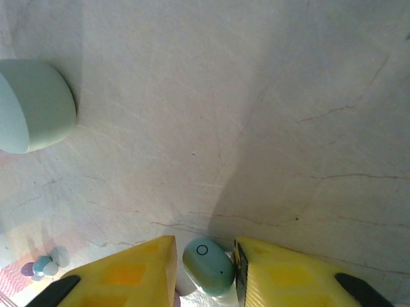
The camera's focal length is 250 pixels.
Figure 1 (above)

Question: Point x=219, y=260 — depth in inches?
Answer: 3.4 inches

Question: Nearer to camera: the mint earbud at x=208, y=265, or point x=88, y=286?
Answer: point x=88, y=286

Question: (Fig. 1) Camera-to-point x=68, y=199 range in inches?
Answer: 6.4 inches

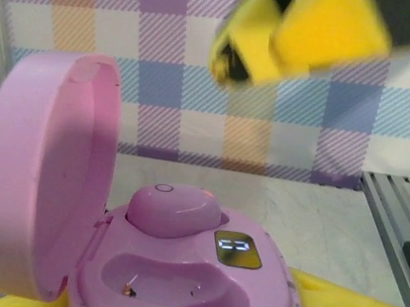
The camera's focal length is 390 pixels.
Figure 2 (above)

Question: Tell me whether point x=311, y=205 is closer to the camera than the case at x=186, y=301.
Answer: no

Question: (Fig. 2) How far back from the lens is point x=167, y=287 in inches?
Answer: 2.7 inches

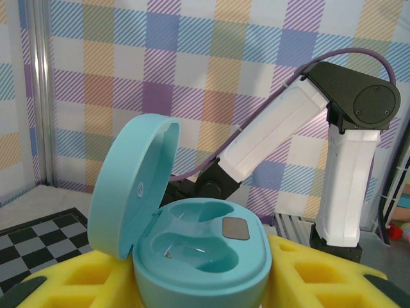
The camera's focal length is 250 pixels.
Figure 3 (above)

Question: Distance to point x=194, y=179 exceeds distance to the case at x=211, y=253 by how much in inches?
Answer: 27.5 inches

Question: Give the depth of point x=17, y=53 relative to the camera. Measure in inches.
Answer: 25.4 inches

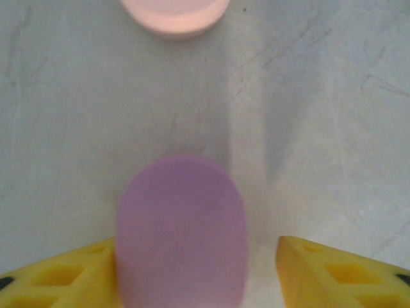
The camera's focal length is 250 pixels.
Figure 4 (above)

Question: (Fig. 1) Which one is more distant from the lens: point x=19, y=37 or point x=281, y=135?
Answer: point x=19, y=37

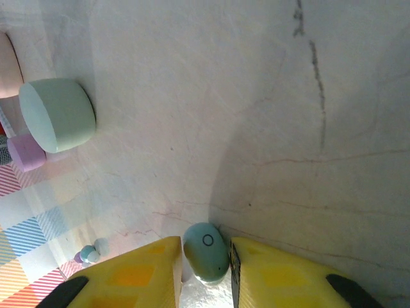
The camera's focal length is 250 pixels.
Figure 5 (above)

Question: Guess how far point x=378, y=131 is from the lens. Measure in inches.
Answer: 1.9 inches

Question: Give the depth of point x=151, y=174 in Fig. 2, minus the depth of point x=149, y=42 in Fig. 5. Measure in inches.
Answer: 22.8 inches

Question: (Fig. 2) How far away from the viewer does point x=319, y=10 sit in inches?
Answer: 5.4 inches

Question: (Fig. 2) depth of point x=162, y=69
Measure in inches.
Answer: 28.8 inches

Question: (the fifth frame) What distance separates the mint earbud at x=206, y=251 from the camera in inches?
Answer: 3.6 inches

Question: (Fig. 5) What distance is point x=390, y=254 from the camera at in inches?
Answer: 2.2 inches

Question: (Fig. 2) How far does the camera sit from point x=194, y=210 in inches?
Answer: 3.3 inches

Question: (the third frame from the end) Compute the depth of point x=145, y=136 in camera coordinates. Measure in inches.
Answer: 2.5 inches

